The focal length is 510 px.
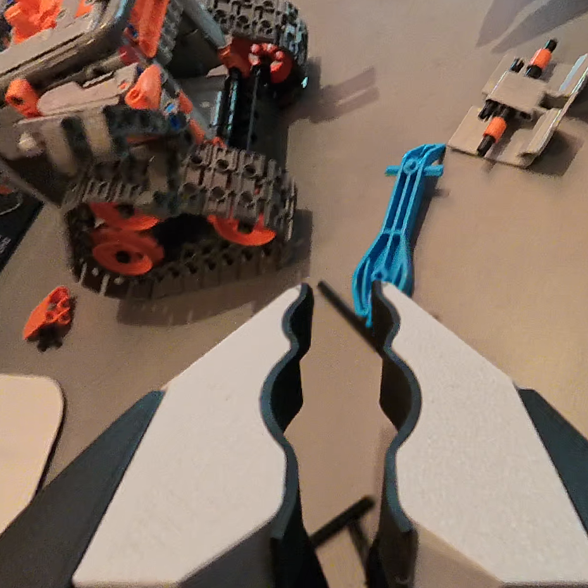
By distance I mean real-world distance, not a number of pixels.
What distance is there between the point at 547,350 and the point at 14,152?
0.251 m

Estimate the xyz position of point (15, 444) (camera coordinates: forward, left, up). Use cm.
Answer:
(30.1, 15.6, -8.9)

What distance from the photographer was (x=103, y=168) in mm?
237

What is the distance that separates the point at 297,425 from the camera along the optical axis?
0.219 metres

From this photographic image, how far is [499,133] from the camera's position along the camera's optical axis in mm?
225

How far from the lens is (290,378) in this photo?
4.08 inches

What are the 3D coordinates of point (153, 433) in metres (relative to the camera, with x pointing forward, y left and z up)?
(0.086, 0.023, -0.024)

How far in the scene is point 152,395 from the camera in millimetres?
95

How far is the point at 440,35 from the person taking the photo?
28.8 centimetres

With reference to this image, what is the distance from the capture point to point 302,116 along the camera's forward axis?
314 millimetres

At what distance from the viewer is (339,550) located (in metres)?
0.185

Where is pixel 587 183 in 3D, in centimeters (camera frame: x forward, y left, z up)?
(20.4, -12.2, 4.4)

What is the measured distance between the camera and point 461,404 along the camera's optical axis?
0.087m
